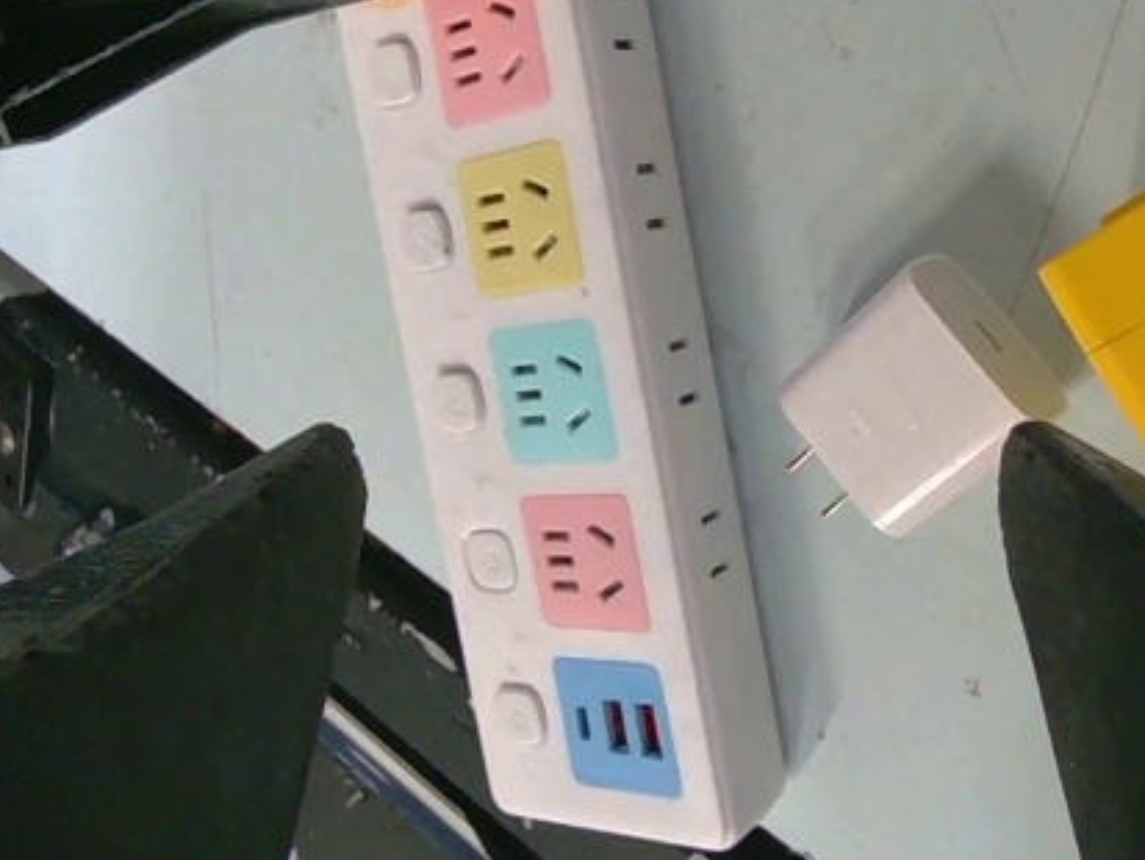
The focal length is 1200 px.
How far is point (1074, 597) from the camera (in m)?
0.12
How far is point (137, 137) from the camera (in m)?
0.41
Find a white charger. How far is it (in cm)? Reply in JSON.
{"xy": [910, 395], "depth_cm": 23.9}
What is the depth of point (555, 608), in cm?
29.7
